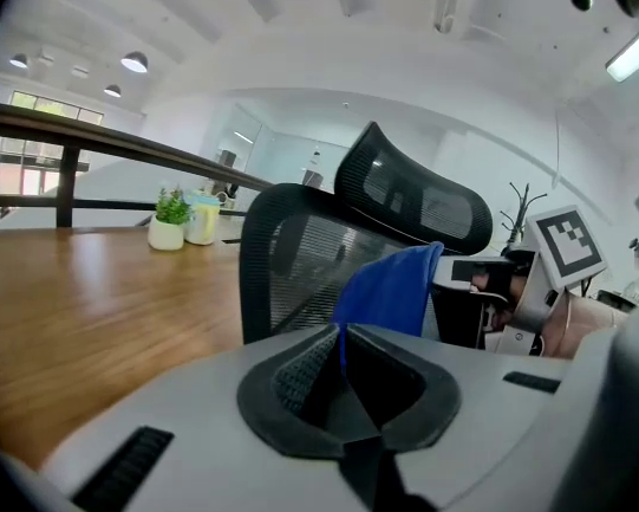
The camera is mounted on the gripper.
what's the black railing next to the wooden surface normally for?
keeping people from falling over the edge
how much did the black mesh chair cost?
i can't tell the chair's price from a photo.
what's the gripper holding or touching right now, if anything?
it's gripping a piece of blue fabric.
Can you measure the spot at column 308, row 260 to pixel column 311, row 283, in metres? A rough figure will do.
About 0.03 m
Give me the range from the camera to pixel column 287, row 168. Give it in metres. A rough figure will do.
About 3.86 m
